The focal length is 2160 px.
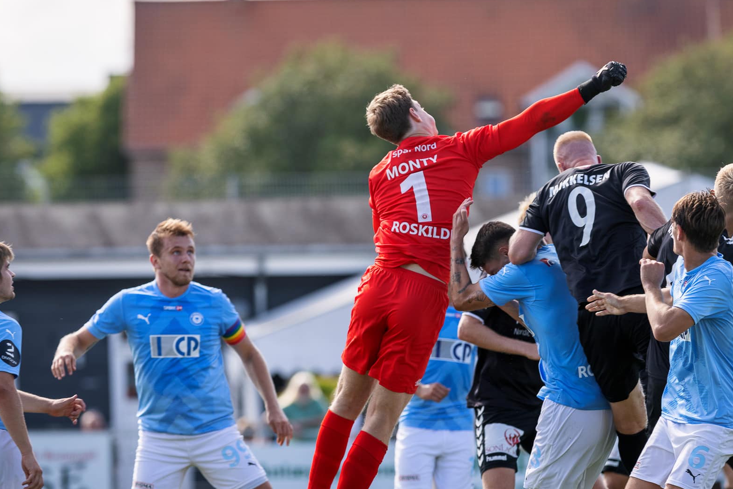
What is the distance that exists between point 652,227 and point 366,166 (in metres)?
60.7

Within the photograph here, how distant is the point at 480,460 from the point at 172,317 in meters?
2.30

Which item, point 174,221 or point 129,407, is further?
point 129,407

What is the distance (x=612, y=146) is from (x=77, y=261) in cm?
3058

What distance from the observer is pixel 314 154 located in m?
77.7

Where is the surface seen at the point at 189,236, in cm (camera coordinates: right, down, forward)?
(-120, -5, 1475)

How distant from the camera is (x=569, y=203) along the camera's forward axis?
483 inches

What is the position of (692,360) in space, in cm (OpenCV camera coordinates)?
(170, 61, 1129)

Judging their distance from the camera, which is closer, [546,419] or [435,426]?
[546,419]

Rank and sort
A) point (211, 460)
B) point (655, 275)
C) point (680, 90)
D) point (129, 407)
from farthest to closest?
1. point (680, 90)
2. point (129, 407)
3. point (211, 460)
4. point (655, 275)

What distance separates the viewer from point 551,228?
12.5 meters

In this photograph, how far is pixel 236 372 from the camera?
107 feet

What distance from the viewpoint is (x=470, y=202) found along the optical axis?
1202 centimetres

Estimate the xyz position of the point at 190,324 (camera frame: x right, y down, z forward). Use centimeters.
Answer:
(-120, 55, 1471)

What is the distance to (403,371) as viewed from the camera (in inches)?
465

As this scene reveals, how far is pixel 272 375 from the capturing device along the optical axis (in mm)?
32623

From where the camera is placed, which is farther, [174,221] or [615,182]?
[174,221]

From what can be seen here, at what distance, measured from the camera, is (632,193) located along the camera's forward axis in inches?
461

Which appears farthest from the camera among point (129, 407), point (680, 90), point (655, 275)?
point (680, 90)

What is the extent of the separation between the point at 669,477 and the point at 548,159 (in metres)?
66.6

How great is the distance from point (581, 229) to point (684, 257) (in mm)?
956

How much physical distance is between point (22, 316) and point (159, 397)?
105 feet

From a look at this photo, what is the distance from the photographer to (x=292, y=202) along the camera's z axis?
50.8m
